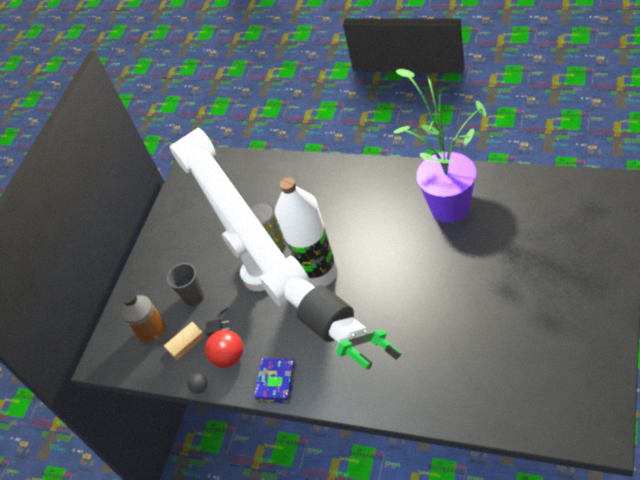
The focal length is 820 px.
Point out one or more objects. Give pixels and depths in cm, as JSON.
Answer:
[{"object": "bottle", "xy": [143, 318], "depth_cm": 175.8}, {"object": "box", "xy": [184, 341], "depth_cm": 179.7}]

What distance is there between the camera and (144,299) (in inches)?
69.71

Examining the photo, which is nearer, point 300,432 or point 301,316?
point 301,316

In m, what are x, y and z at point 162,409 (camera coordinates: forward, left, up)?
(2.510, 0.484, -0.520)

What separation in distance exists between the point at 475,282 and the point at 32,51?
308.7 cm

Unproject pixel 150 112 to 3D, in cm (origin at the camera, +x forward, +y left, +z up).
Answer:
(360.7, 74.8, 56.3)

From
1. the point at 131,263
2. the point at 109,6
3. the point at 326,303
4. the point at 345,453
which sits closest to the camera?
the point at 326,303

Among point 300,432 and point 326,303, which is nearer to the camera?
point 326,303

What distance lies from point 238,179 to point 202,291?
35.5 cm

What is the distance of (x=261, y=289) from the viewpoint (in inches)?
73.09

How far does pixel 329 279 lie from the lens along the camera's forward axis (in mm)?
1829

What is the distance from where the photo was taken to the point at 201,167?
1604 millimetres

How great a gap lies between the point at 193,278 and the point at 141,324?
15.0 cm

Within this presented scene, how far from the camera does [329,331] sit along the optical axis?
1393 millimetres

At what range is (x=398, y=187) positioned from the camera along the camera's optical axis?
1.970m

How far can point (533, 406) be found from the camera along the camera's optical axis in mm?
1569

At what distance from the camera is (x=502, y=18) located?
11.536ft

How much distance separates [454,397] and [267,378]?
0.383 m
